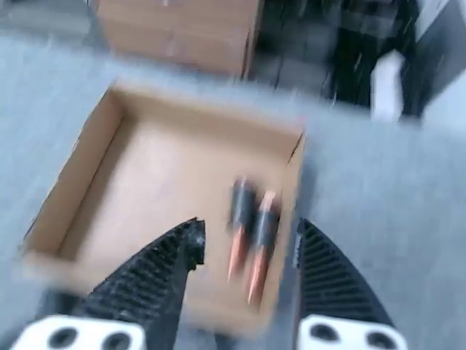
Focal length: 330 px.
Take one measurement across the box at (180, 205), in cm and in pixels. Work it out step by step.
Real size ≈ 15.4 cm
Edge pixels: (61, 173), (289, 236)
Size in pixels = √((289 − 61)² + (236 − 173)²) = 237 px
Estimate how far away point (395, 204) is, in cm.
25.0
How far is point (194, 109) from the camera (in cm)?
23.6
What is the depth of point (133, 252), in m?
0.24
